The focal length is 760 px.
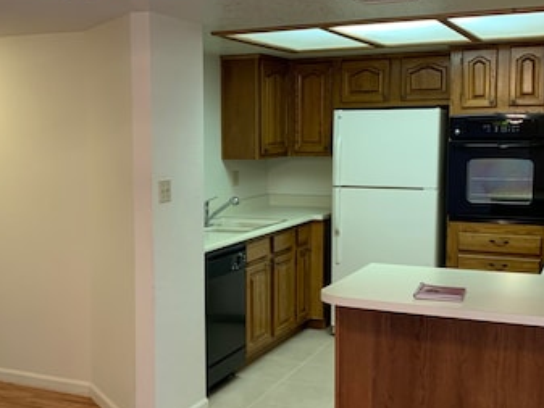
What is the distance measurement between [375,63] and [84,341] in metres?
2.89

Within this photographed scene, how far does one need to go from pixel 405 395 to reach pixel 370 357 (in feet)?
0.68

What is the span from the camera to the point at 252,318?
4.92 m

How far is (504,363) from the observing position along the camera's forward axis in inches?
118

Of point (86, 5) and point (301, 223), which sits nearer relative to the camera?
point (86, 5)

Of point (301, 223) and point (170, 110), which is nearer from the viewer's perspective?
point (170, 110)

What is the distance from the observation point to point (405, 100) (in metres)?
5.59

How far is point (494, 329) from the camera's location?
300 cm

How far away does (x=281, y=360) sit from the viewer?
5.16 m

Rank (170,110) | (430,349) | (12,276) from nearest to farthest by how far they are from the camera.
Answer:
(430,349) → (170,110) → (12,276)

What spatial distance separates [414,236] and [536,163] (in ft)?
3.01

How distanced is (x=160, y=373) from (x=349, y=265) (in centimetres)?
216

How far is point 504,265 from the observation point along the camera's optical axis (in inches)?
203

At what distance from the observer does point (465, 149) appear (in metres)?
5.22

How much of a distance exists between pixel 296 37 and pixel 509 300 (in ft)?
7.36

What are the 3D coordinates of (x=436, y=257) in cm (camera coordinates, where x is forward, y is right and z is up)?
(536, 113, -37)

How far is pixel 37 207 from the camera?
175 inches

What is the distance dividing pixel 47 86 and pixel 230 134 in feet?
5.63

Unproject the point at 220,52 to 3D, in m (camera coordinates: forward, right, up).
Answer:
(5.45, -0.37, 1.09)

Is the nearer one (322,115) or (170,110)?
(170,110)

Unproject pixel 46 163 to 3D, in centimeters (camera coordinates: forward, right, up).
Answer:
(438, -133, 24)

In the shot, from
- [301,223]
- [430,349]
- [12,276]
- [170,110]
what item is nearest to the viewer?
[430,349]

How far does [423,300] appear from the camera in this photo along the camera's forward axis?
301 centimetres
